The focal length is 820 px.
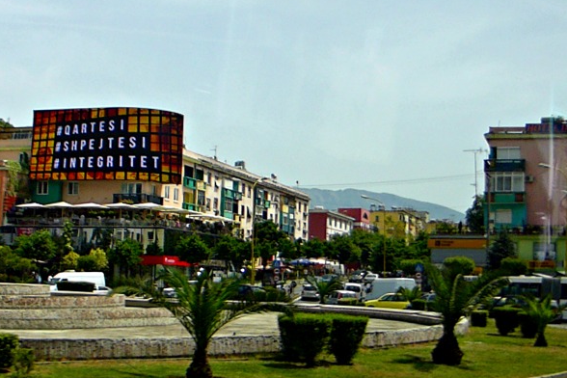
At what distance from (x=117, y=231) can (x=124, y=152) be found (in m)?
7.85

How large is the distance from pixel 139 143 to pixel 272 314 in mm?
45825

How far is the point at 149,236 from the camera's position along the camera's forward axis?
240 feet

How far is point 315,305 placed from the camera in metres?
32.4

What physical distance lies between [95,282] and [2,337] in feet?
69.0

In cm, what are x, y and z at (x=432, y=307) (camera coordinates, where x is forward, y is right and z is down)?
(1786, 329, 261)

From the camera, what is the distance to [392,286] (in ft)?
158

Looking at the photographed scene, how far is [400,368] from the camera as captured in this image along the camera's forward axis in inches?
670

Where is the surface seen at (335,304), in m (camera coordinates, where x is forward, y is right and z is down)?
(37.19, 2.36, 5.27)

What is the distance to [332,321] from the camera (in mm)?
17147

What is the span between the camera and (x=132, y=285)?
1728cm

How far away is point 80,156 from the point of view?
256 ft

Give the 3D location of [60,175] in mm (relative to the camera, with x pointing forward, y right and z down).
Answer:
(78220, -20839, -1283)

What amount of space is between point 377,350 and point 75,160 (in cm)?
6259

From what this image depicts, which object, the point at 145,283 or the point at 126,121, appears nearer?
the point at 145,283

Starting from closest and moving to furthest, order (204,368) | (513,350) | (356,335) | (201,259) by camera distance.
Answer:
(204,368) → (356,335) → (513,350) → (201,259)

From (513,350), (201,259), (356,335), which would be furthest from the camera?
(201,259)

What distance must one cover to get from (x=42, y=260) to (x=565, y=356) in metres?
48.9

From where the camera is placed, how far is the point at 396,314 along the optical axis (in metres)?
29.2

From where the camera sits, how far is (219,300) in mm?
14297

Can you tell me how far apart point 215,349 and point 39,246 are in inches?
1913

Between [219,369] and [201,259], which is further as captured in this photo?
[201,259]

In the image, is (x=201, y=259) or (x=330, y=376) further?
(x=201, y=259)
